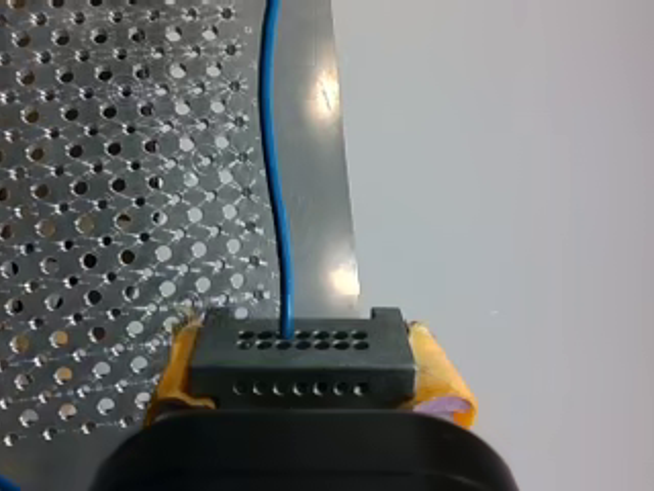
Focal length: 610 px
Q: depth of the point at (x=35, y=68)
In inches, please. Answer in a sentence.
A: It's roughly 12.7 inches from the lens.
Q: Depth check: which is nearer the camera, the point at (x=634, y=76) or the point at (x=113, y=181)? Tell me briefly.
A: The point at (x=113, y=181), it seems.
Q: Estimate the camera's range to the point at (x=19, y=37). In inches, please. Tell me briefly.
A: 12.6 inches or so.
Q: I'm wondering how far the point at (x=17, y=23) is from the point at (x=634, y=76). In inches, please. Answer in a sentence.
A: I get 36.2 inches.
